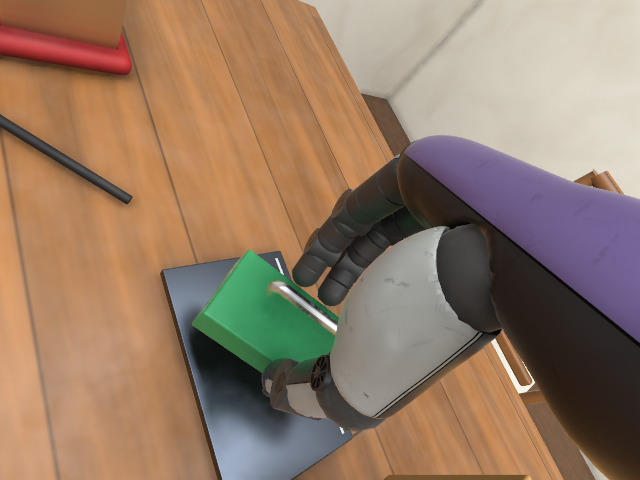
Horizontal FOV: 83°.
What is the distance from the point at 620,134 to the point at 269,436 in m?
2.037

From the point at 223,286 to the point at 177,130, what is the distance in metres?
0.262

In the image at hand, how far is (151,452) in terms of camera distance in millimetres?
287

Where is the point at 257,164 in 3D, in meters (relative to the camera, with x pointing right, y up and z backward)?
(-0.086, 0.103, -0.498)

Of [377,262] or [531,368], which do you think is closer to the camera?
[531,368]

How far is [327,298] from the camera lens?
31.3cm

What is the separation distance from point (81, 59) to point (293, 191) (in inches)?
11.09

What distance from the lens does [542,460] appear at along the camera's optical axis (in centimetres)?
54.8

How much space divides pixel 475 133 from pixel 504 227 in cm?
228.1

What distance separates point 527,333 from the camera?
96 millimetres

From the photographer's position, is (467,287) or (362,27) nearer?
(467,287)

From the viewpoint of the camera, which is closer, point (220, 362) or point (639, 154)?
point (220, 362)

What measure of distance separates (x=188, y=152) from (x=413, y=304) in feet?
1.282

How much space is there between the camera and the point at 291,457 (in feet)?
1.098

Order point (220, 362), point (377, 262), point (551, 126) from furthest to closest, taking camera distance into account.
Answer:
1. point (551, 126)
2. point (220, 362)
3. point (377, 262)

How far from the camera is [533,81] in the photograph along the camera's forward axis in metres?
1.883

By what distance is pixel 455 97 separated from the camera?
2199mm

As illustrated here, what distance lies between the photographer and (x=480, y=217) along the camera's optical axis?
124 mm

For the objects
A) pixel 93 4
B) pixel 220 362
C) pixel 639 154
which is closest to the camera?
pixel 220 362

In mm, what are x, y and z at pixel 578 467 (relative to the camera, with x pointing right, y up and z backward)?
(1307, -1150, -1841)

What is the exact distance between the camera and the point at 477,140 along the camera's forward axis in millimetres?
2130

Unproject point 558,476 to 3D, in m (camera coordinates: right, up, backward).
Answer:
(0.362, -0.359, -0.552)

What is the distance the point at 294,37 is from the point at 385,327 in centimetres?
72.9
